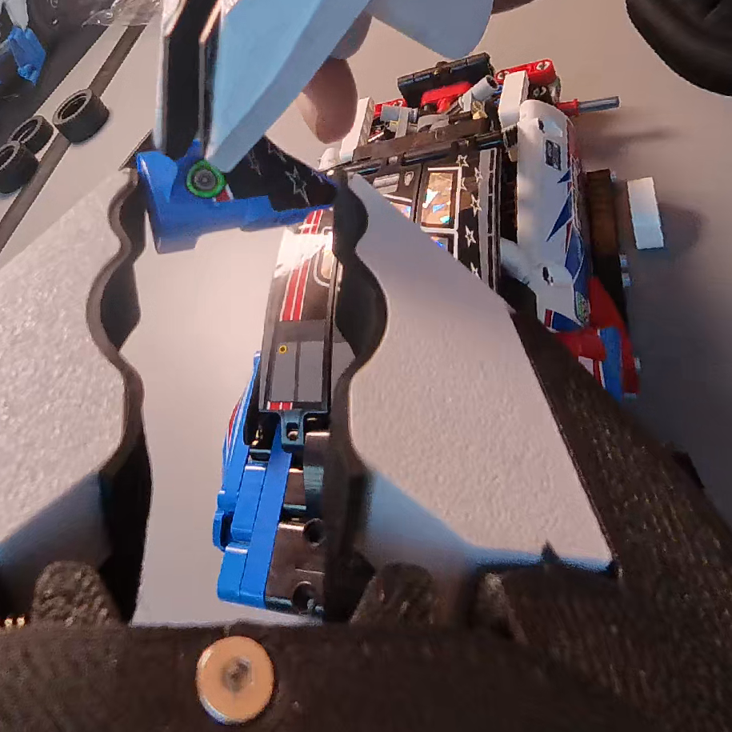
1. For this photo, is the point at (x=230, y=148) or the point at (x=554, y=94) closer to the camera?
The point at (x=230, y=148).
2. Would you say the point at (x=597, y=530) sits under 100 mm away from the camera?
Yes.
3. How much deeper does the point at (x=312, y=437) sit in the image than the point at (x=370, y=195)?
73 mm.
